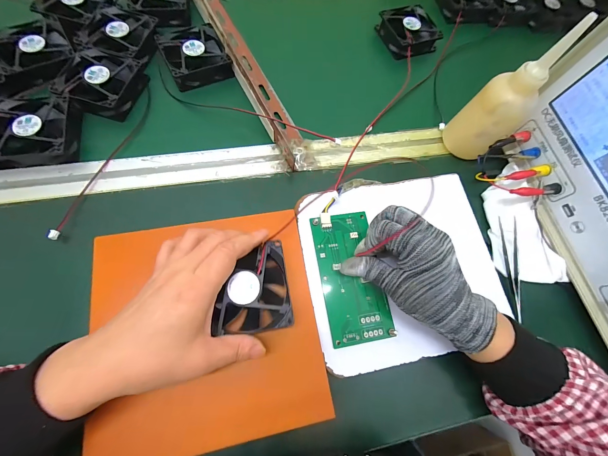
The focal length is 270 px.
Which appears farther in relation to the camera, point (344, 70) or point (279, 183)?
point (344, 70)

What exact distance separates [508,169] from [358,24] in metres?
0.374

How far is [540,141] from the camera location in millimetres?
322

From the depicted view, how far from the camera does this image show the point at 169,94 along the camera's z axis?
0.358 m

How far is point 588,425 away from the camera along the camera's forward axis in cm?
20.7

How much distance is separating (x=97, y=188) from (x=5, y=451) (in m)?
0.232

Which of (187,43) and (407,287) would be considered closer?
(407,287)

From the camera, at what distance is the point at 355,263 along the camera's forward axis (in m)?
0.263

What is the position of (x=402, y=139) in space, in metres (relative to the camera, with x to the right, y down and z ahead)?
(0.137, -0.123, 0.371)

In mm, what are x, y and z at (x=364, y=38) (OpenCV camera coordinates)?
(115, -358, 507)

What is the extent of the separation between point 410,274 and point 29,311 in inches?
22.63

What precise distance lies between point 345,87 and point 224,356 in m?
0.531

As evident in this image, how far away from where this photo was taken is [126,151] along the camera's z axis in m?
0.329

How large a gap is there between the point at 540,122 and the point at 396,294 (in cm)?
28.3

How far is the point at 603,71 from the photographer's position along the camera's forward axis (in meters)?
0.259

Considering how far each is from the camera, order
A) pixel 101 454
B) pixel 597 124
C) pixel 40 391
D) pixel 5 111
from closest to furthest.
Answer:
pixel 40 391 → pixel 101 454 → pixel 597 124 → pixel 5 111

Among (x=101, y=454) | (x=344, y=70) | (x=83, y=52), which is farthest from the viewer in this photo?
(x=344, y=70)

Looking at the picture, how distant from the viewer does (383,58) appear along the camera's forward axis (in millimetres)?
514

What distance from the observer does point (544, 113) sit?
1.025ft

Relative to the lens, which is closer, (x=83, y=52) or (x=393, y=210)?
(x=393, y=210)

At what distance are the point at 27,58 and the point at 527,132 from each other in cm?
63.0

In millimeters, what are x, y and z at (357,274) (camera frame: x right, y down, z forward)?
(52, 46, 263)

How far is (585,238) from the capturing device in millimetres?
293
